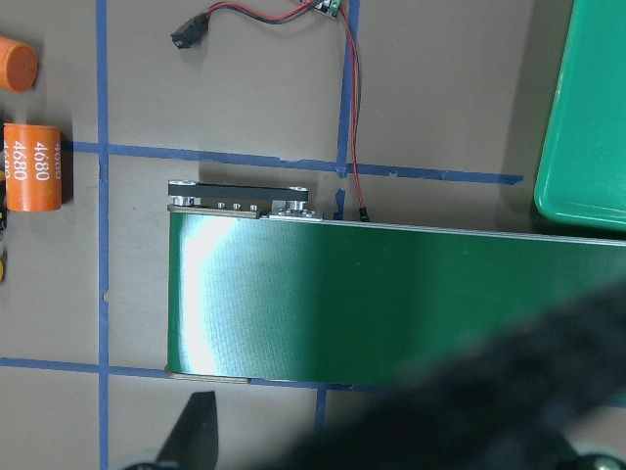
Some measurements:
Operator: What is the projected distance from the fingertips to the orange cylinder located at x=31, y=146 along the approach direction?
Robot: 26.3 centimeters
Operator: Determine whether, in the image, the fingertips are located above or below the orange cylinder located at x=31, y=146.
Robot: below
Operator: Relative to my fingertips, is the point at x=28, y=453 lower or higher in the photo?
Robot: lower
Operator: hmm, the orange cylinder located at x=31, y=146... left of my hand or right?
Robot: left
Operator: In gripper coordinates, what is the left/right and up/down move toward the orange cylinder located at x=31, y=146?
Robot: left by 27.3 centimeters, then up by 11.0 centimeters
